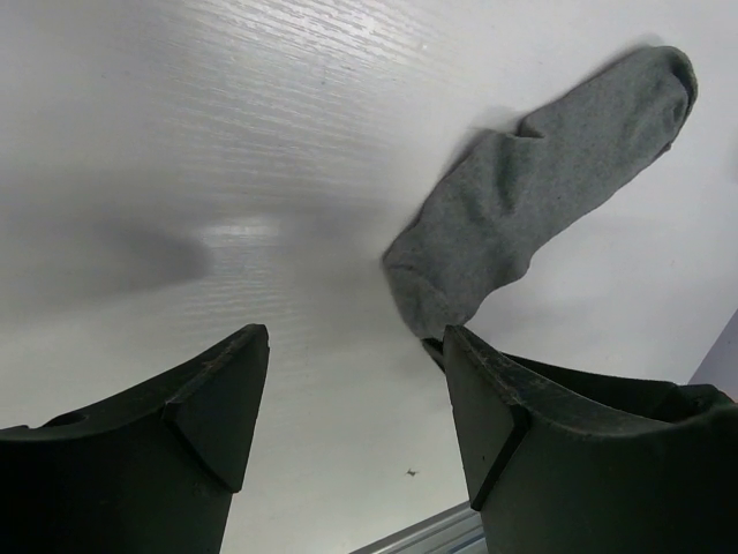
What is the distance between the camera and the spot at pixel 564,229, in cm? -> That's 26.8 cm.
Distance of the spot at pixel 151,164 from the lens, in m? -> Close to 0.135 m.
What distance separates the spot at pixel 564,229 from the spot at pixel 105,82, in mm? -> That's roughly 239 mm.
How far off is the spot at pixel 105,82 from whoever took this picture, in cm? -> Close to 11.9 cm.
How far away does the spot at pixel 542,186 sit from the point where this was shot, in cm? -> I'd say 23.3 cm.
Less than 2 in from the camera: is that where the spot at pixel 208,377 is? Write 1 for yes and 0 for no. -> 0
